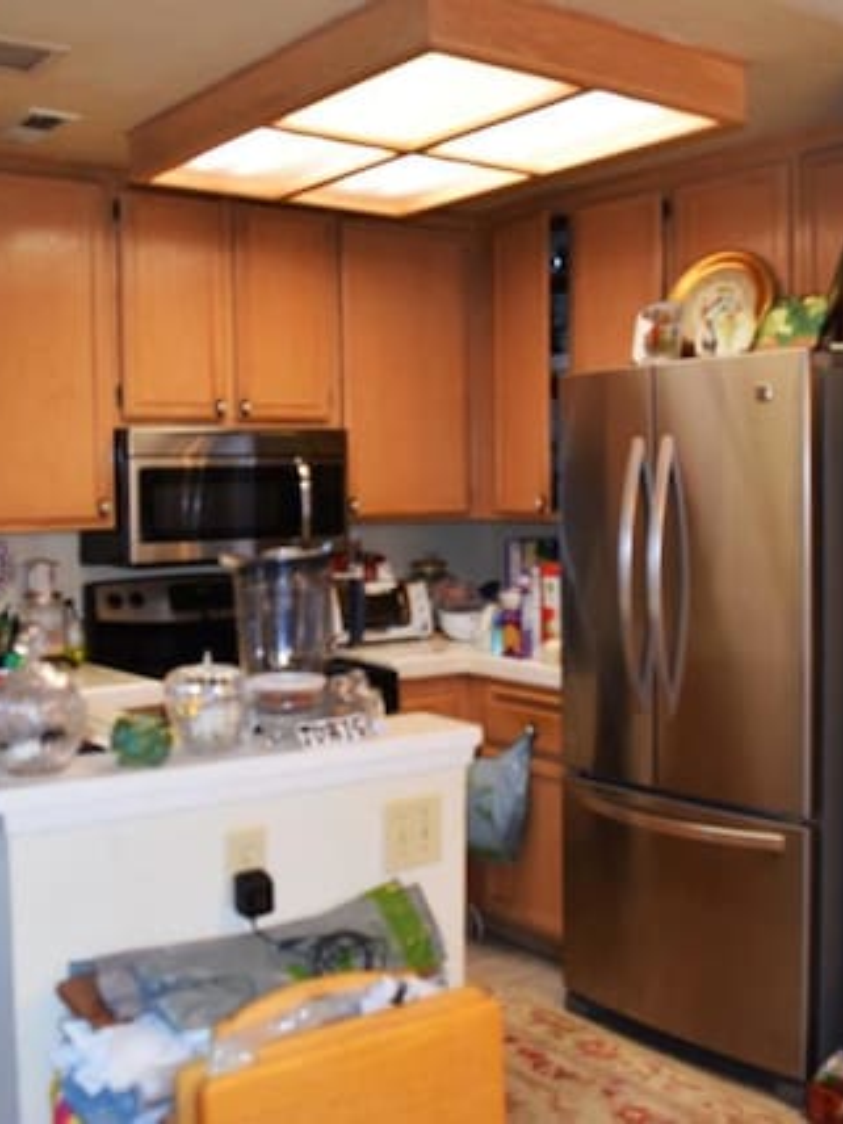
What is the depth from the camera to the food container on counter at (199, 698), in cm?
197.0
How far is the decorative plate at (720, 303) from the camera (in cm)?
364.6
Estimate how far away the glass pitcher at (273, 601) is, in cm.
226.6
